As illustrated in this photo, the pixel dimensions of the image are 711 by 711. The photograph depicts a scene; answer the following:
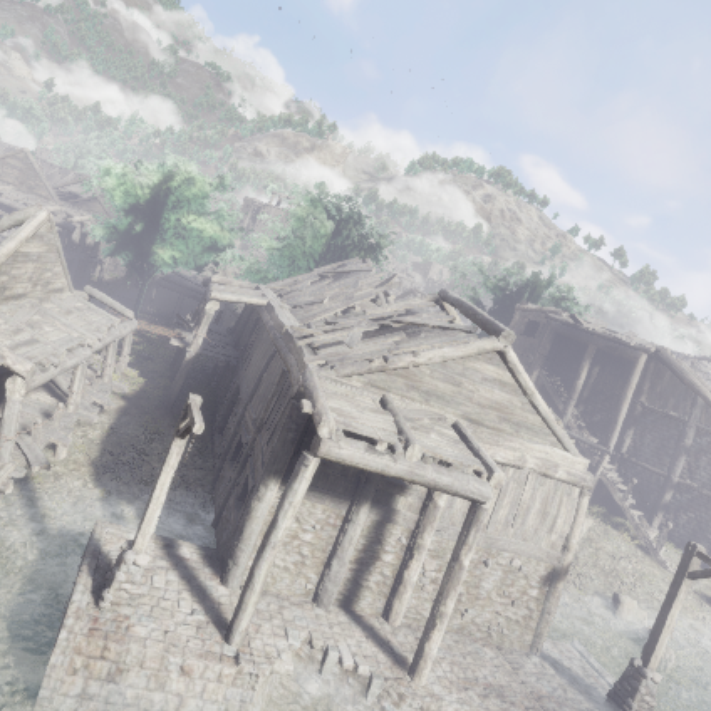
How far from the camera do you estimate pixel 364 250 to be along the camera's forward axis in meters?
32.3

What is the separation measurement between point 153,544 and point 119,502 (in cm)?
362

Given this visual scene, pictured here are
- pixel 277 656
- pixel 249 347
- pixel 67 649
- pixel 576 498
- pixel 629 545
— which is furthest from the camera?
pixel 629 545

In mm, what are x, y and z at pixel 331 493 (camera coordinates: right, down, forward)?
(-732, 3575, 14812)

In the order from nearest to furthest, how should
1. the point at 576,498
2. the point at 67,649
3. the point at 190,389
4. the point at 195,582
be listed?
the point at 67,649, the point at 195,582, the point at 576,498, the point at 190,389

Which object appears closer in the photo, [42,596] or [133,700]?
[133,700]

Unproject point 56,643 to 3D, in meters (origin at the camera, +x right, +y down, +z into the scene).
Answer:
(-5.84, 5.51, 10.56)

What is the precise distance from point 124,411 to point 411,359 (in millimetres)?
13191

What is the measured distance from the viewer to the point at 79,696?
1094 centimetres

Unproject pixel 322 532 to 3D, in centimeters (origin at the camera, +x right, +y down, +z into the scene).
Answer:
(-97, 463, 1504)

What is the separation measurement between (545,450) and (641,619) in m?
10.9

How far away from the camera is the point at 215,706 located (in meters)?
11.9

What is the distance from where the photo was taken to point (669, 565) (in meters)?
28.0

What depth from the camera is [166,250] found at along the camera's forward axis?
106 ft

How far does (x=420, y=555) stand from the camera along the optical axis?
1576 centimetres

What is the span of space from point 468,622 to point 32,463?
43.1ft

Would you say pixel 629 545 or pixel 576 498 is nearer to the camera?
pixel 576 498

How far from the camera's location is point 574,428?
30213mm

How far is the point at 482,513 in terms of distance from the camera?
13.8 meters

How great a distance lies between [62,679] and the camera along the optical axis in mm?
10758

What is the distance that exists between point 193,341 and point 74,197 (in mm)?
39064

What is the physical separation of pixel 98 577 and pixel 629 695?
14.2 meters

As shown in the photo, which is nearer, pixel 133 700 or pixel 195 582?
pixel 133 700
